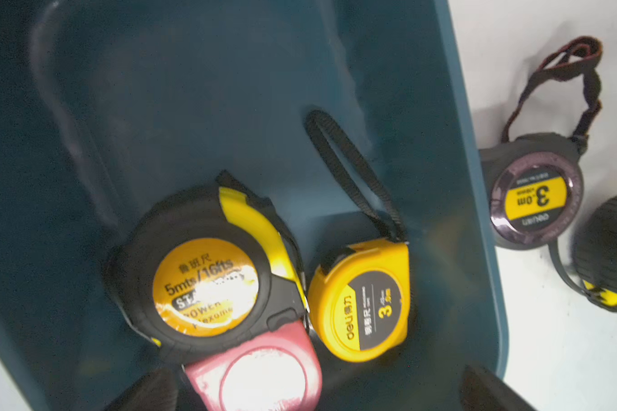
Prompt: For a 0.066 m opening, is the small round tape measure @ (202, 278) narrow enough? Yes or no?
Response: No

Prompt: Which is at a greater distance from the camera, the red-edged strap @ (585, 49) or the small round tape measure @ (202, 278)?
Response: The red-edged strap

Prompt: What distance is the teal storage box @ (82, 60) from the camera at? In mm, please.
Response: 140 mm

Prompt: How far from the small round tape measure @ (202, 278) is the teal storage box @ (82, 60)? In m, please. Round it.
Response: 0.11 m

